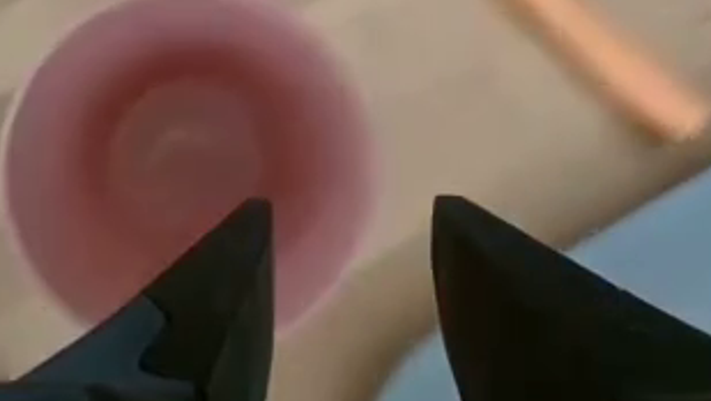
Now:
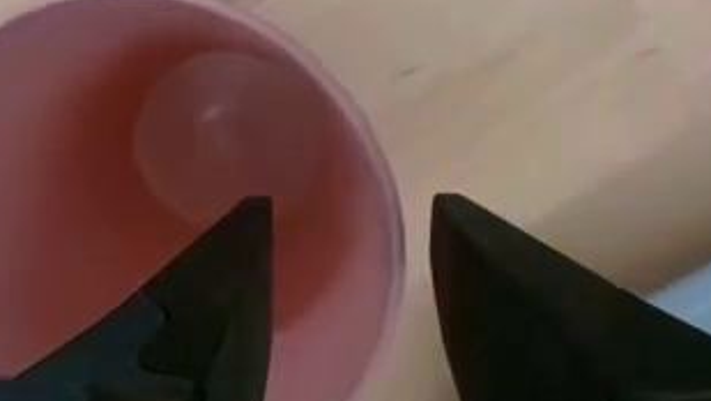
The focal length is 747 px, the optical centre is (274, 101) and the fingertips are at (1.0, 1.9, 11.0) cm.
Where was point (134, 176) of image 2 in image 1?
[113, 173]
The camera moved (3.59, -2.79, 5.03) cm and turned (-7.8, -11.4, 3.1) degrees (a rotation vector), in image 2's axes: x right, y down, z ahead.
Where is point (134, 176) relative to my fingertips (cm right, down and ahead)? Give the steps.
In image 1: (113, 173)
Lens distortion: small
Without the rotation = (113, 173) rotated by (7.8, 11.4, -3.1) degrees = (266, 75)
Disparity in x = 266 − 134 = 132 px
Pixels from centre = 266 − 274 = -8 px
Depth = (focal length × move right − pixels from centre × move ahead) ÷ disparity = (747 × 3.59 − (-8) × 5.03) ÷ 132 = (2681.73 − (-40.24)) ÷ 132 = 2721.97 ÷ 132 = 20.6 cm
Right of the camera = (x − centre x) × depth ÷ focal length = (134 − 274) × 20.6 ÷ 747 = -3.9 cm
Down from the camera = (y − centre y) × depth ÷ focal length = (176 − 101) × 20.6 ÷ 747 = 2.1 cm
Offset = (right, down, depth) − fingertips = (-3.9, 2.1, 20.6) − (1.0, 1.9, 11.0) = (-4.9, 0.2, 9.6) cm
Is that point where the fingertips would close? no
